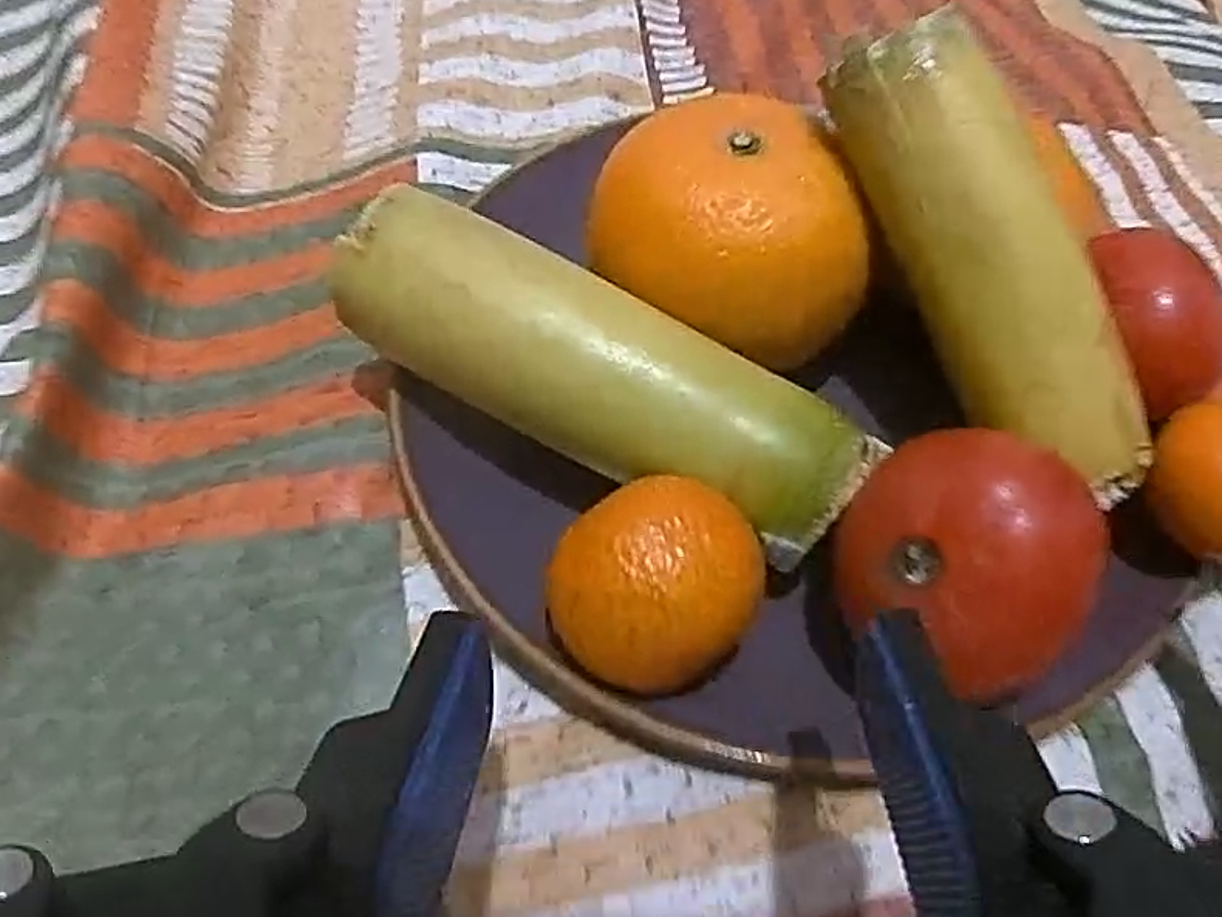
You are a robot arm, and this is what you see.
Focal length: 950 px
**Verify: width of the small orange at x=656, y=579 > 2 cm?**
Yes

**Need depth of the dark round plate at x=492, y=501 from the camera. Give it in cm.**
18.5 cm

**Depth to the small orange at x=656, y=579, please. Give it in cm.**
14.9 cm

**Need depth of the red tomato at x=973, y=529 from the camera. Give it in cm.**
14.7 cm

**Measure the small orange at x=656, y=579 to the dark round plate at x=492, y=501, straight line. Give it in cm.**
5.0 cm

